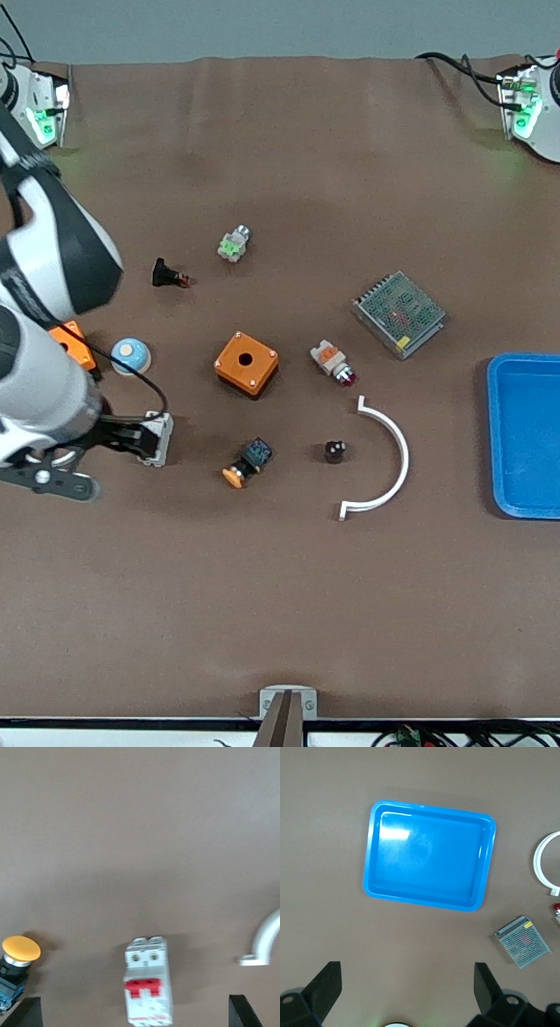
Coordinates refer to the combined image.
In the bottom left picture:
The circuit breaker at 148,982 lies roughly 5 inches from the fingertips.
